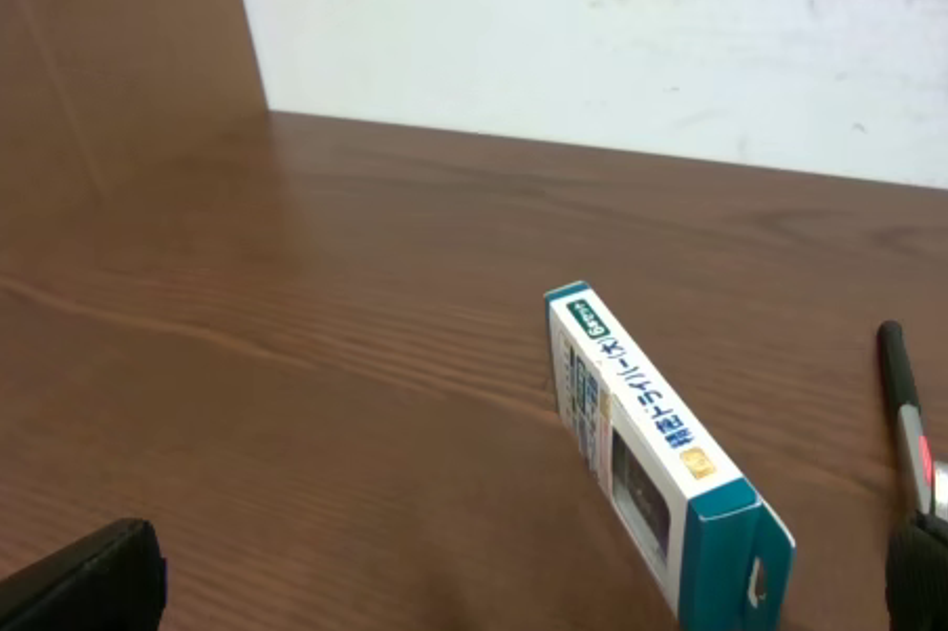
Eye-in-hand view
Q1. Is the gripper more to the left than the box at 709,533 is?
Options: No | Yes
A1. Yes

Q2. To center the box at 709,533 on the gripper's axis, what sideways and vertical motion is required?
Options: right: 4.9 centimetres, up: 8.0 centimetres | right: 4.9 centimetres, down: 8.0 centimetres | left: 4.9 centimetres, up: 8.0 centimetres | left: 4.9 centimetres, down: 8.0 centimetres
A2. right: 4.9 centimetres, down: 8.0 centimetres

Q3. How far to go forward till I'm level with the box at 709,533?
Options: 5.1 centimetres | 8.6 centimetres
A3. 8.6 centimetres

